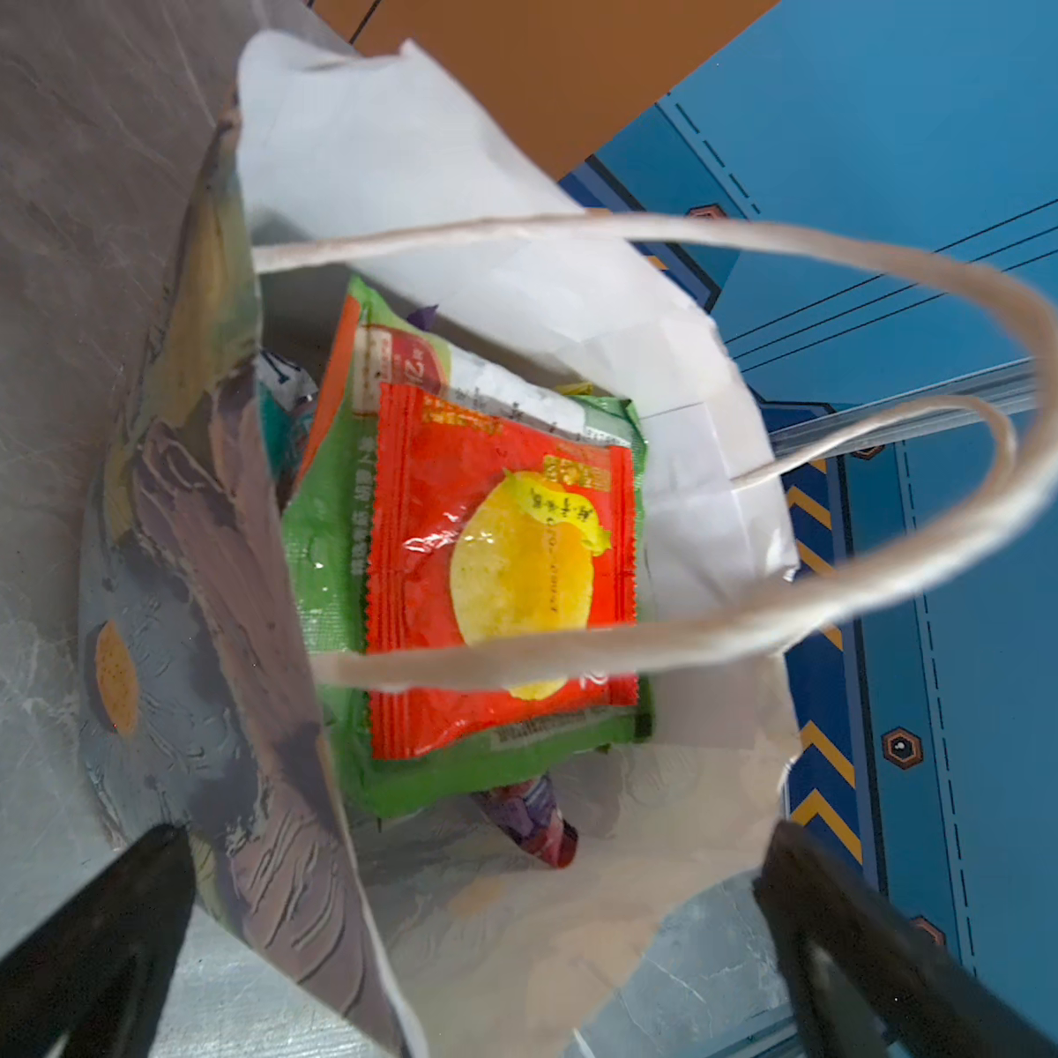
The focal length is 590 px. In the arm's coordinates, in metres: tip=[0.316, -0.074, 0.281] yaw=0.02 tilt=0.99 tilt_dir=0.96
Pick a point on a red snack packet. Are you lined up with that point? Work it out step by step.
Red snack packet: pixel (503, 568)
Where the gripper would land, going straight down: (117, 750)
Error right in the picture ≈ 0.040 m
Error up in the picture ≈ 0.055 m
Picture right, in the arm's axes = (cos(yaw), sin(yaw)) = (cos(0.02), sin(0.02)) = (1.000, 0.020)
Picture up, in the arm's axes = (-sin(yaw), cos(yaw)) = (-0.020, 1.000)
Move = error right · picture right + error up · picture up = 0.040 · (1.000, 0.020) + 0.055 · (-0.020, 1.000) = (0.039, 0.056) m
Goal = tip + move = (0.316, -0.074) + (0.039, 0.056) = (0.355, -0.018) m
Length of the move = √(0.039² + 0.056²) = 0.068 m
Lined up (within 0.02 m)? 0.068 ≥ 0.02, so no
